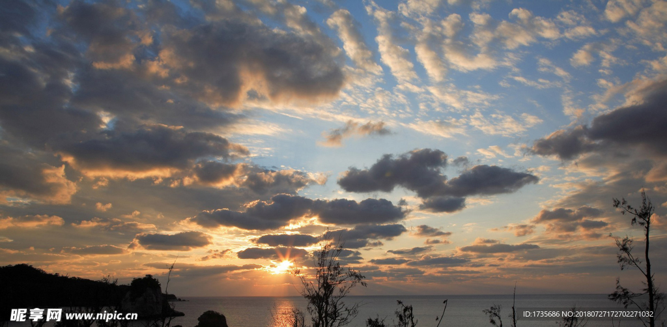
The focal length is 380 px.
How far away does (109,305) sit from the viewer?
23.1 m

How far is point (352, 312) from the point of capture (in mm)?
19500

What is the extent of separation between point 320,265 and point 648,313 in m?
20.6

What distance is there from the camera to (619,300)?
80.0 feet

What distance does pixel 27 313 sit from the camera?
22.5m

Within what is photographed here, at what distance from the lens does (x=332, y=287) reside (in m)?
18.7

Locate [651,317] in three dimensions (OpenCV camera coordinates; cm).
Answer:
(1889, 916, 2270)

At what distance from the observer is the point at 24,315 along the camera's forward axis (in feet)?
77.3

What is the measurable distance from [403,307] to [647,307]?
17862 millimetres

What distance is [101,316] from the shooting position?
21.5 metres

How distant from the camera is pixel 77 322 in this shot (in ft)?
74.4

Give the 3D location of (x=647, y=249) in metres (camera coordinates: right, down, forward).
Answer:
(19.84, 5.45, 24.09)

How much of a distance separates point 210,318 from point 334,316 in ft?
185

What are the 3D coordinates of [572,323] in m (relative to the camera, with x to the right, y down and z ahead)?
(13.53, 9.07, 21.64)

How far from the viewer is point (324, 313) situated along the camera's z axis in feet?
60.2
